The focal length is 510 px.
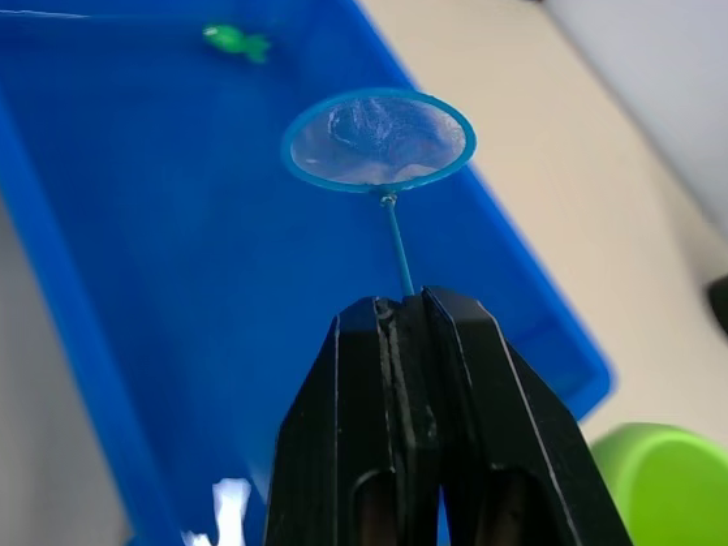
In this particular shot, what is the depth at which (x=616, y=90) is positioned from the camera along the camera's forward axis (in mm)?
575

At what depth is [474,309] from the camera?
0.252ft

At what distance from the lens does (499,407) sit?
6.1cm

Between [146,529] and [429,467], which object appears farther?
[146,529]

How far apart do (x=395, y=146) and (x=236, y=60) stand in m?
0.163

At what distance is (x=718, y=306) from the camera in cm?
42.7

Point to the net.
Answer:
[379, 140]

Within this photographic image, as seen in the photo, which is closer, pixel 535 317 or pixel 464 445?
pixel 464 445

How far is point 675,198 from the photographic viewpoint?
515 millimetres

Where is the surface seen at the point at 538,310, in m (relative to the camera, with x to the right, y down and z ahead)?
(0.080, 0.017, 0.233)

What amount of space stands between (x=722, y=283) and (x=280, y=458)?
491 millimetres

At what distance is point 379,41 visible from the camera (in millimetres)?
268

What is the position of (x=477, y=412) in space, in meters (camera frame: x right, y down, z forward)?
(0.013, 0.017, 0.060)

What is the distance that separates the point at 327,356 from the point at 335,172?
13.1 cm

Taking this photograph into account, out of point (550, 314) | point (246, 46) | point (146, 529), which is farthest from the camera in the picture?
point (246, 46)

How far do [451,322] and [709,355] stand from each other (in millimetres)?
423

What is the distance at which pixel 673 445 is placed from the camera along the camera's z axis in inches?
7.15

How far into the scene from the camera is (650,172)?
521 millimetres
